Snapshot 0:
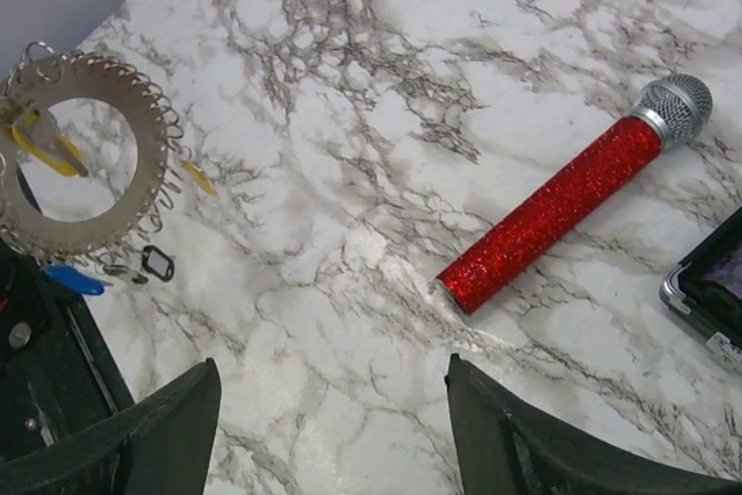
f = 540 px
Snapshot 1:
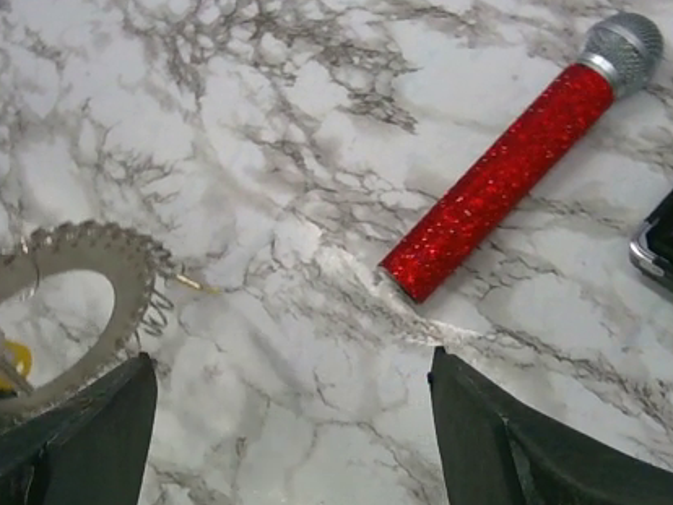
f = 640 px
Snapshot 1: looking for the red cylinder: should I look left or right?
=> right
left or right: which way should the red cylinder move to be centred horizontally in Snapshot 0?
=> left
